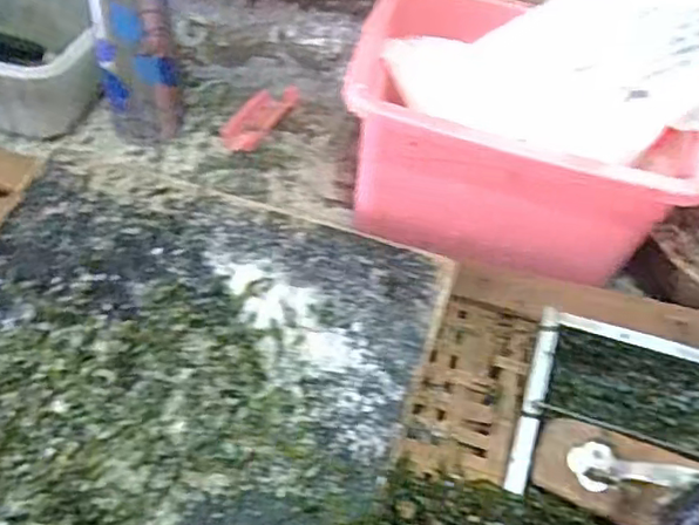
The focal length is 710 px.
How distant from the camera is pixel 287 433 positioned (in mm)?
455

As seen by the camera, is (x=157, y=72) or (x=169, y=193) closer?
(x=169, y=193)

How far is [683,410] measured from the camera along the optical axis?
468 millimetres

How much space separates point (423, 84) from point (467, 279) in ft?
0.54

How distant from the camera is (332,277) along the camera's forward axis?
51.4cm

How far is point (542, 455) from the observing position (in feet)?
1.45

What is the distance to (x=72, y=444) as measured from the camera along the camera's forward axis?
43.4 centimetres

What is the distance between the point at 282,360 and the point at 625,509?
0.23 m

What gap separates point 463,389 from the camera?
49.5cm

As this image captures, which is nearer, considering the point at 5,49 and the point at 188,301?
the point at 188,301

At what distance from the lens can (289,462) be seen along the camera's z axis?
0.45m

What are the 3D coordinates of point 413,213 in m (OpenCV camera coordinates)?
(0.051, -0.038, 0.563)

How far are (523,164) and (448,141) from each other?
55mm

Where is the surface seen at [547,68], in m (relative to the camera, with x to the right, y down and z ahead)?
(0.146, -0.143, 0.526)

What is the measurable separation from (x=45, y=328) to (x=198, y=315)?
0.10 m

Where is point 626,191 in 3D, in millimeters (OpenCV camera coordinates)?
(191, -49, 489)

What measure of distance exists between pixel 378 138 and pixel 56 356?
0.27m

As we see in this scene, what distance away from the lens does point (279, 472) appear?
44.5 centimetres

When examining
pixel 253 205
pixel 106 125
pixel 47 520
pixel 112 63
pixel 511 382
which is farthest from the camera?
pixel 106 125

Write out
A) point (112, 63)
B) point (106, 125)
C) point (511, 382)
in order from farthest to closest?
point (106, 125), point (112, 63), point (511, 382)

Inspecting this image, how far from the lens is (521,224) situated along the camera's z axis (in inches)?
21.35

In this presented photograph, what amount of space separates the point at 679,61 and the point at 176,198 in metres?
0.38

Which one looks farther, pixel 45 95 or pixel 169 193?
pixel 45 95
